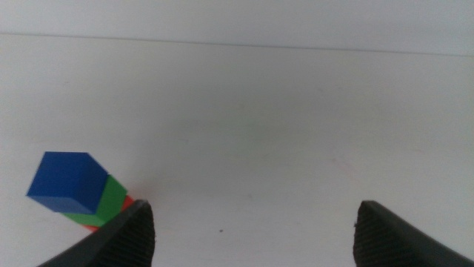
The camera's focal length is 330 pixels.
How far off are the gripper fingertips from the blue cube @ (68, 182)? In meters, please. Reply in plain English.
roughly 0.280 m
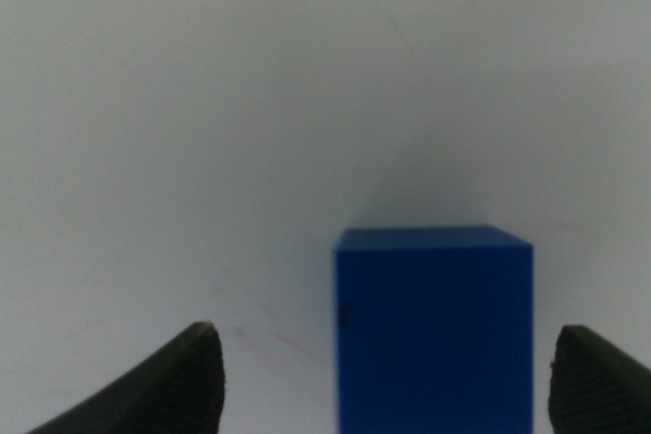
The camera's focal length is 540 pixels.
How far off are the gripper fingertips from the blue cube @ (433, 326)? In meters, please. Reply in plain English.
roughly 0.022 m
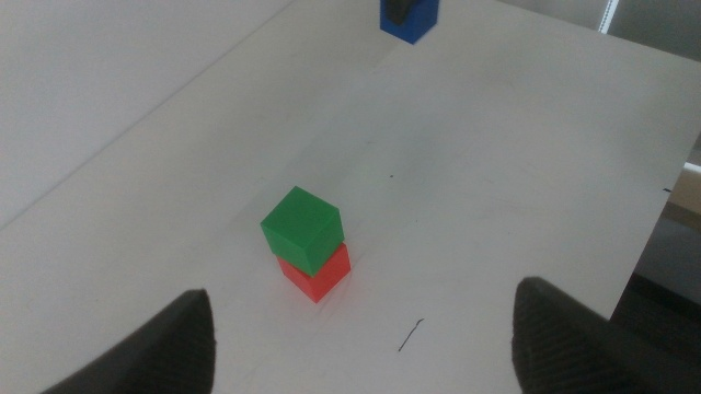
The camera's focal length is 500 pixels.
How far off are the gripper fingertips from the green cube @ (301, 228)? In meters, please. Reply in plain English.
roughly 0.303 m
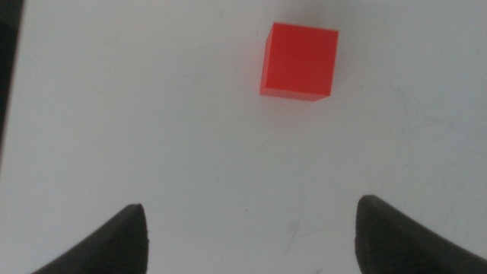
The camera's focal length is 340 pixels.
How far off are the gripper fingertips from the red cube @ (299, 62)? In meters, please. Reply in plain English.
roughly 0.166 m
